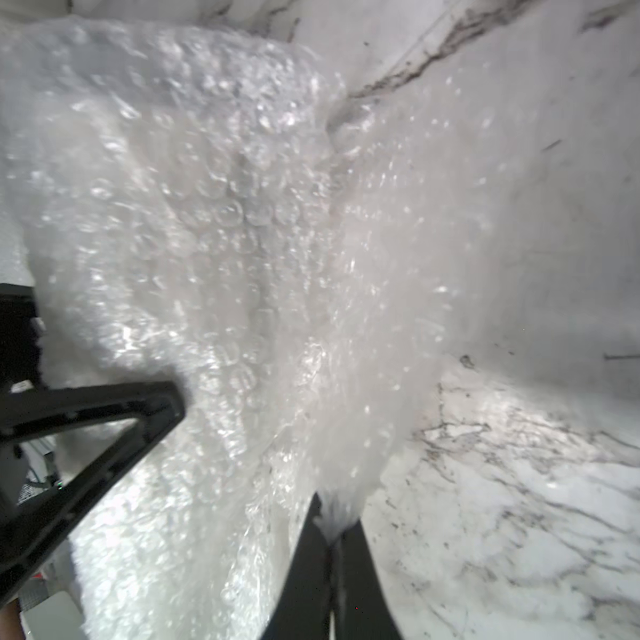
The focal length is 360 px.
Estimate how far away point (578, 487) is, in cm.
11.0
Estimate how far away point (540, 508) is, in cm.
11.8
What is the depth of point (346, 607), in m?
0.060
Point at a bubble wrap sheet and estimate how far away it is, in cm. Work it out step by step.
Position in the image: (241, 265)
Edges: (42, 346), (476, 280)
Span in pixels = sqrt((476 - 42)^2 + (346 - 280)^2) = 439 px
Actual span: about 14.9 cm
Distance from the camera = focal length * actual span / span in pixels = 360 * 14.9 / 439 = 12.2 cm
